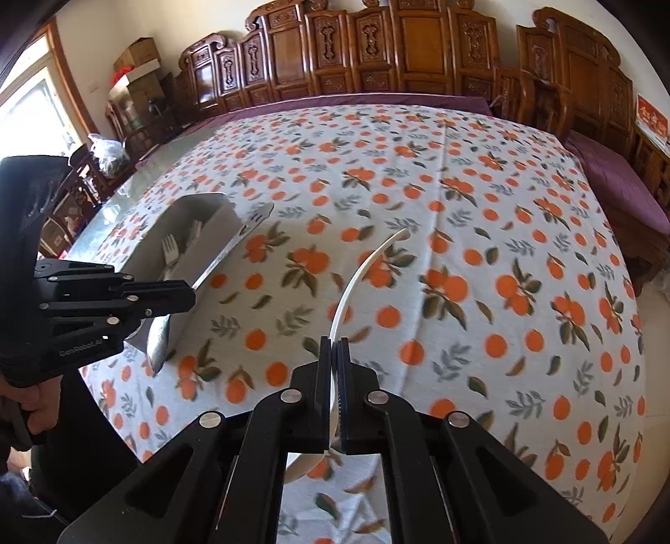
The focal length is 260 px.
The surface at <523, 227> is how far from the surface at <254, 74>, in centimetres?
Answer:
It comes to 161.5 cm.
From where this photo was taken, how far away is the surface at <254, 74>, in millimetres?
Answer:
The camera is 1107 mm from the surface at <254, 74>.
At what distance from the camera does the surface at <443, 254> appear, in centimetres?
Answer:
Looks like 23.9 cm.
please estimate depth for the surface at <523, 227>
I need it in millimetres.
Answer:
239 mm from the camera.
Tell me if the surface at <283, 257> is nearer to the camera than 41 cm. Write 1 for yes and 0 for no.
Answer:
1
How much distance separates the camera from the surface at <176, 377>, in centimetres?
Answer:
The depth is 21.2 cm.
